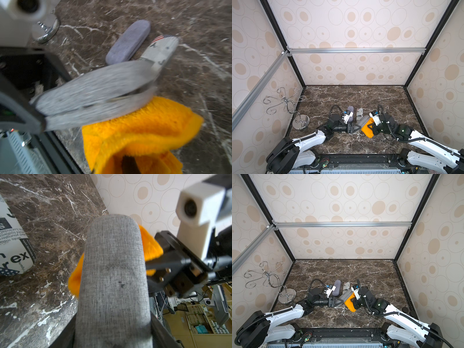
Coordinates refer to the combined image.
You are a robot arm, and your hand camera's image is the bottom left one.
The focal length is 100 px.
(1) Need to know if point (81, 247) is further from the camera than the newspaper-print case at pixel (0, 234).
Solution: Yes
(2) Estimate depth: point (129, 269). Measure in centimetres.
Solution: Around 8.3 cm
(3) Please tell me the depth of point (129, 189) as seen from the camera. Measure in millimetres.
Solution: Around 570 mm
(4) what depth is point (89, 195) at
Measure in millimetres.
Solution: Around 454 mm
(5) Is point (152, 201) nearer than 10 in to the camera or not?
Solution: No
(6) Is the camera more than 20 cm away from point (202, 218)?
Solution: No
